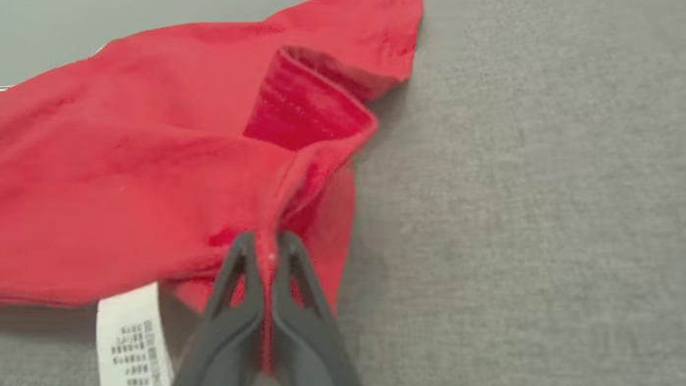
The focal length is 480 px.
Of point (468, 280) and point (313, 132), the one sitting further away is point (313, 132).
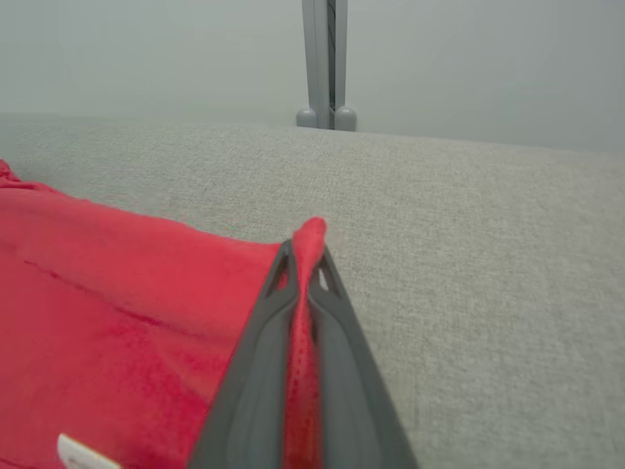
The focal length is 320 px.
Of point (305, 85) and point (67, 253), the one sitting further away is point (305, 85).
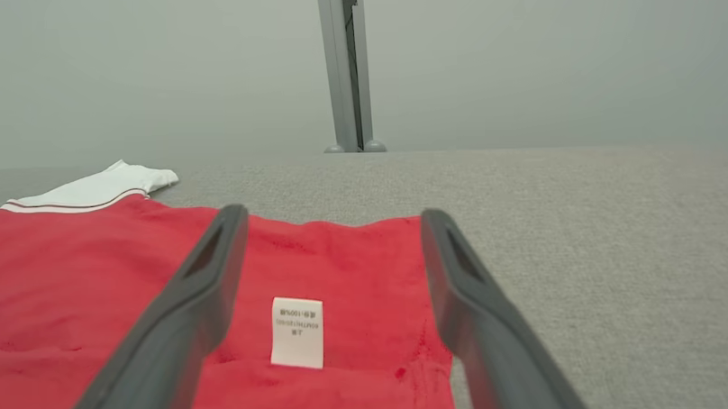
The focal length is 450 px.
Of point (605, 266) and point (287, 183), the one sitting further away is point (287, 183).
